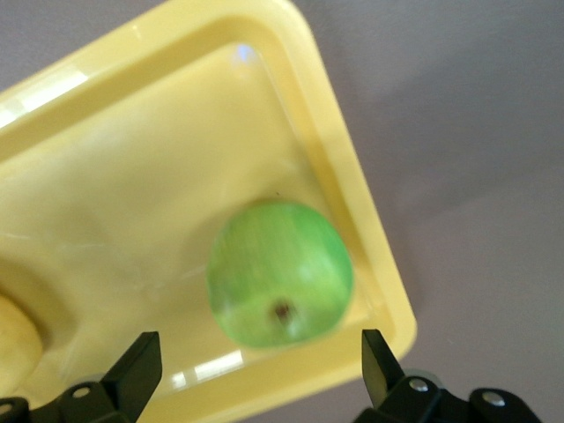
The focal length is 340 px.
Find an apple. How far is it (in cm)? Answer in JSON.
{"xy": [280, 274], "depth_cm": 15.5}
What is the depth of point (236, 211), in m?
0.212
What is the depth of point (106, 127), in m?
0.183
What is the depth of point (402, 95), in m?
0.191
